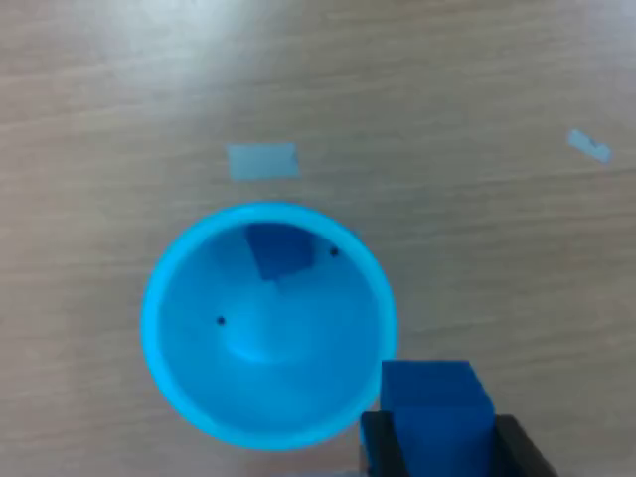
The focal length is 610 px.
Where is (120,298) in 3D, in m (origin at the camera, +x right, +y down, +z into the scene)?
(-0.099, 0.029, 0.309)

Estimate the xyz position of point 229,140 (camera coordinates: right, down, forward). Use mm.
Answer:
(-43, -49, 295)

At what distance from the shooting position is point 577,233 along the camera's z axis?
1.008 feet

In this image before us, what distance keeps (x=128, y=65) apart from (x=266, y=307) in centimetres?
13.4

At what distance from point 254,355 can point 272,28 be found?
16.0cm

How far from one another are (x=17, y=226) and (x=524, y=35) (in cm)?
26.1

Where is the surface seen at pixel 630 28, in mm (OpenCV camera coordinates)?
(148, -100, 289)

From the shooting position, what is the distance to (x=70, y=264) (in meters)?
0.305

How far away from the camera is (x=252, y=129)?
0.295 m

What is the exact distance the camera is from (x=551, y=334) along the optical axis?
12.48 inches

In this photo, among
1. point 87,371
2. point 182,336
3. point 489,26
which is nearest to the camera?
point 182,336

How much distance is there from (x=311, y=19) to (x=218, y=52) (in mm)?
46

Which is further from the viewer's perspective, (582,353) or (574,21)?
(582,353)

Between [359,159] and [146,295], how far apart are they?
0.123 m

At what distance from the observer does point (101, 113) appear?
0.957 feet

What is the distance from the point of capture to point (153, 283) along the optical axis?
0.234 metres

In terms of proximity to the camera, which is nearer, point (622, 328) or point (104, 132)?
point (104, 132)

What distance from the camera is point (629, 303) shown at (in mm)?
315

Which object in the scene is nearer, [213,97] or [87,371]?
[213,97]

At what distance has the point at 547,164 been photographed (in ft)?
0.985

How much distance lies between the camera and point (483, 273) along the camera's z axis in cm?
31.0

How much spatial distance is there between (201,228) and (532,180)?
169mm

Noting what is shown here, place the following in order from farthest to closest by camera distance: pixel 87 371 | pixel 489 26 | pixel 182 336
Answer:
pixel 87 371
pixel 489 26
pixel 182 336
